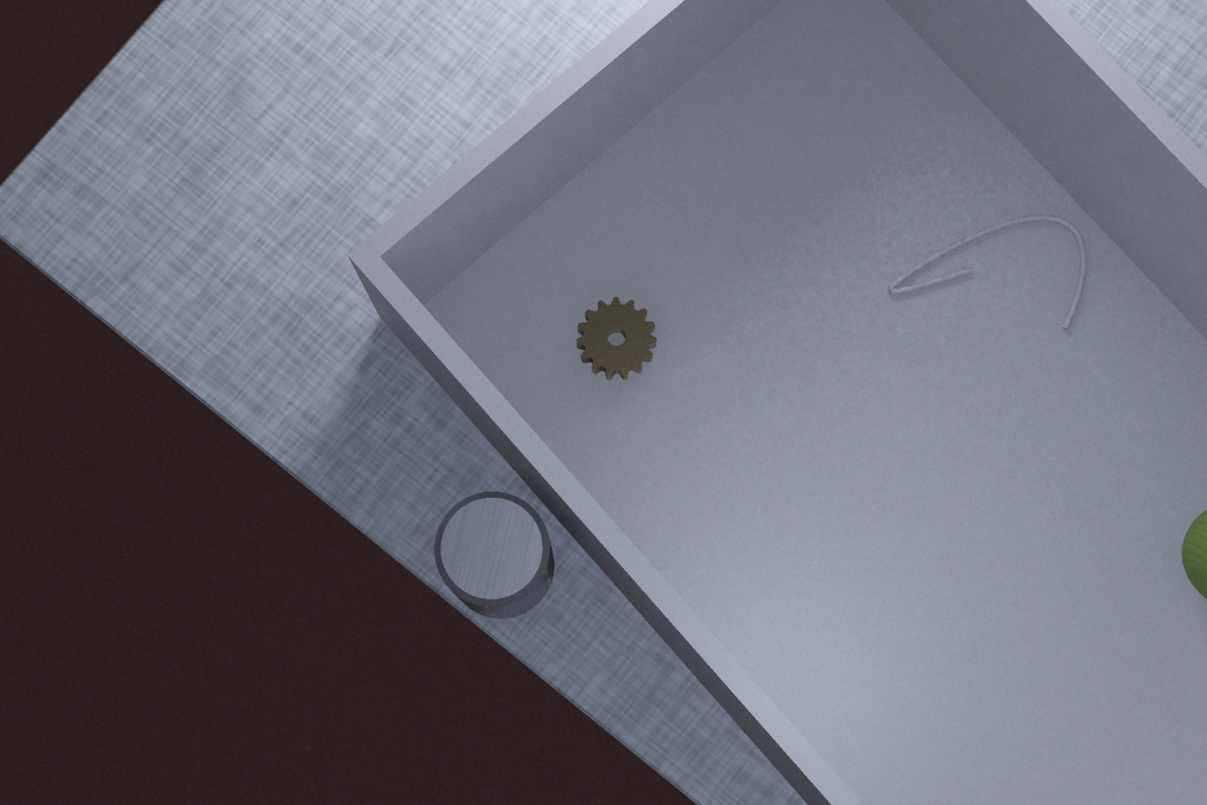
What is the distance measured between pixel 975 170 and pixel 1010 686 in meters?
0.332

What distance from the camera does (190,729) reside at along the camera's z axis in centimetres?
216.2

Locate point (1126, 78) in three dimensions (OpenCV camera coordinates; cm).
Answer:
(29.6, -18.4, 114.7)

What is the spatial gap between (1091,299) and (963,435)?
4.83 inches

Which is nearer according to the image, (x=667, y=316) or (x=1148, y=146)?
(x=1148, y=146)

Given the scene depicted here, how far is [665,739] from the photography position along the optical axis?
1.254 metres

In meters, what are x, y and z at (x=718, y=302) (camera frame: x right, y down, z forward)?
(0.073, -0.064, 1.296)

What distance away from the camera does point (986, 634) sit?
126.2 cm

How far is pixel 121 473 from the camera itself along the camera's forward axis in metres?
2.207

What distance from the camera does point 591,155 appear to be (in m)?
1.295

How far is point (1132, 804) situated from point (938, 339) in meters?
0.312

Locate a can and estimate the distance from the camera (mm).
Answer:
[495,554], 1150 mm

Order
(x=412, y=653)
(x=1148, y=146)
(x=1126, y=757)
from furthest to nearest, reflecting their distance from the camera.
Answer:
(x=412, y=653) → (x=1126, y=757) → (x=1148, y=146)

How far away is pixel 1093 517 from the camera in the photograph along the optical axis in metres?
1.274

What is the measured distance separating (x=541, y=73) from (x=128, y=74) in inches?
10.63

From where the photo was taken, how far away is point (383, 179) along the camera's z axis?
1.312 meters

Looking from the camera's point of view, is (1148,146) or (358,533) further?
(358,533)

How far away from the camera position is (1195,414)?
1285mm
